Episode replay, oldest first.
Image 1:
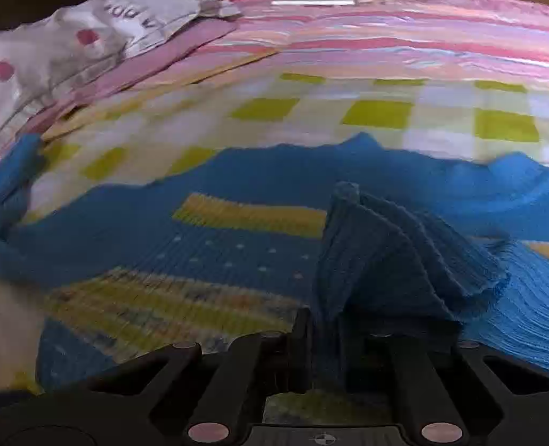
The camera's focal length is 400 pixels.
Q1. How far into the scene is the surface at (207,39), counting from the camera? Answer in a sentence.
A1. From the viewpoint of this photo, the surface at (207,39) is 70.1 cm away.

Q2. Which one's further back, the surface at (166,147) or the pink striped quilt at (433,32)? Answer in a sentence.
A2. Of the surface at (166,147) and the pink striped quilt at (433,32), the camera is farther from the pink striped quilt at (433,32).

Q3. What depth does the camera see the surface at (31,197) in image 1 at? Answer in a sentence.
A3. Along the camera's viewing axis, the surface at (31,197) in image 1 is 33.2 cm out.

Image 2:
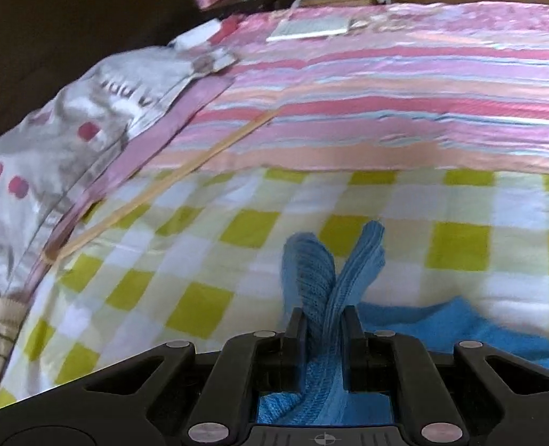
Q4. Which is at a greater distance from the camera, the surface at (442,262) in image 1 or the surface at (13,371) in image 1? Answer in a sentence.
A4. As for the surface at (442,262) in image 1 and the surface at (13,371) in image 1, the farther away is the surface at (13,371) in image 1.

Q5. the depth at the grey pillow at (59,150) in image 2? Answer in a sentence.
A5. Relative to the camera, the grey pillow at (59,150) in image 2 sits at a depth of 57.5 cm.

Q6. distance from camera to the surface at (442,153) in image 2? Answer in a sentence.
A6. The camera is separated from the surface at (442,153) in image 2 by 43.3 cm.

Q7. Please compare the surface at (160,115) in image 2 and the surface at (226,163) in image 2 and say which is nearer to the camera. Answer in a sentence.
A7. Of the two, the surface at (160,115) in image 2 and the surface at (226,163) in image 2, the one nearest the camera is the surface at (226,163) in image 2.

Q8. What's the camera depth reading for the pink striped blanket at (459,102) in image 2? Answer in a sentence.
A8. The distance from the camera to the pink striped blanket at (459,102) in image 2 is 50.3 cm.

